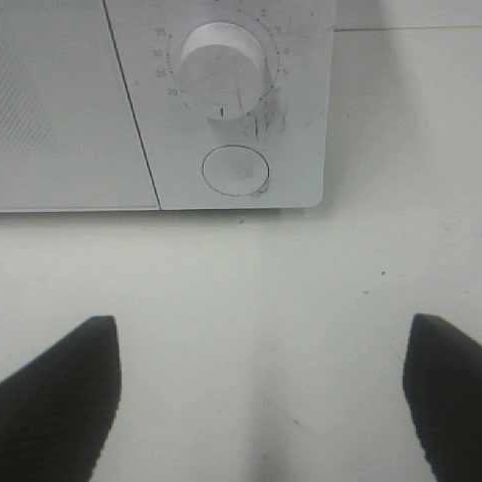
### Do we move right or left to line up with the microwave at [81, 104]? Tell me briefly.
Left for the microwave.

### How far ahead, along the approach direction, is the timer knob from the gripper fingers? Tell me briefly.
About 11.3 centimetres, forward only.

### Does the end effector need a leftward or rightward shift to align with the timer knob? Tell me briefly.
Left.

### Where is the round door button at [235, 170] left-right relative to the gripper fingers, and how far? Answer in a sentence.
It comes to 1.0 centimetres left.

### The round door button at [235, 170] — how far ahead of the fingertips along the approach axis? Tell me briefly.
Roughly 15.3 centimetres ahead of the tips.

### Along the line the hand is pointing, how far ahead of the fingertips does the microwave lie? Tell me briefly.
Roughly 14.3 centimetres ahead of the tips.

